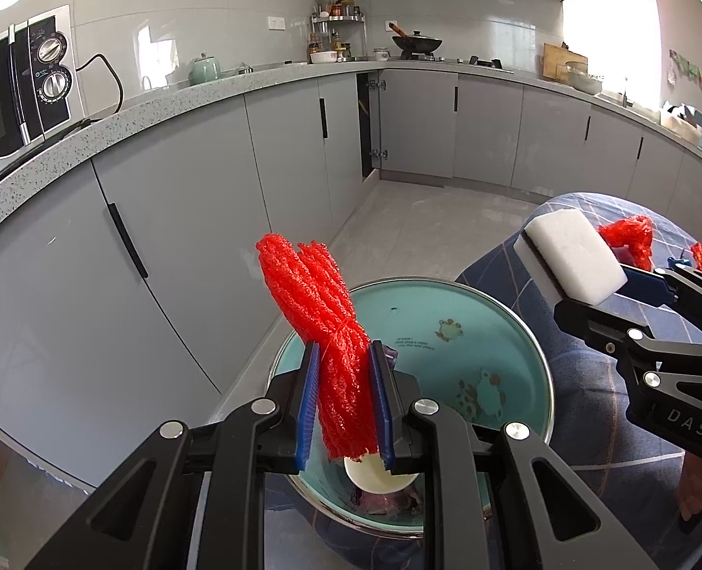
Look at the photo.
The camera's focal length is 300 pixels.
<question>Give the depth of the point at <563, 102> relative to the camera.
A. 440 mm
B. 1818 mm
C. 706 mm
D. 1133 mm</question>
<answer>D.</answer>
<question>What is the depth value of the point at <102, 203>?
A. 171 mm
B. 328 mm
C. 631 mm</question>
<answer>B.</answer>
<question>what's the real distance the point at <121, 80> to the point at <301, 52>
A. 2039 mm
B. 1305 mm</question>
<answer>B.</answer>
